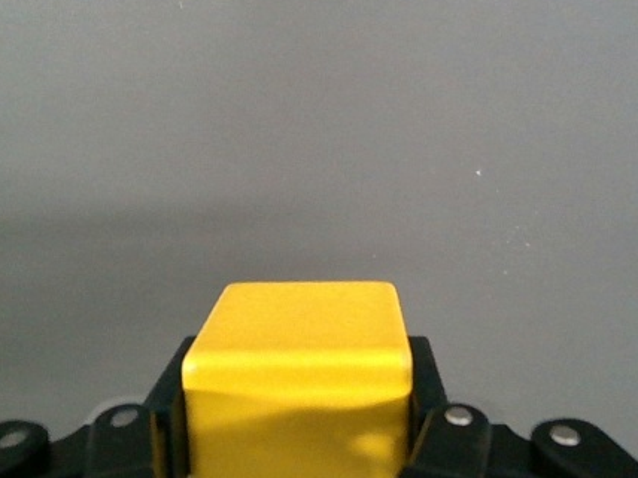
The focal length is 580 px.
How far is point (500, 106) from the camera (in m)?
0.513
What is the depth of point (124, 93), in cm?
52.1
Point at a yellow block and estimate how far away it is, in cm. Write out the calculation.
Position in the image: (295, 368)
Opposite edges: (187, 404), (407, 404)
Size in the image = 407 − 187 = 220 px
Real size ≈ 4.7 cm
Depth = focal length × real size / size in the image = 580 × 4.7 / 220 = 12.4 cm
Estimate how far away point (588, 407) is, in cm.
58.2
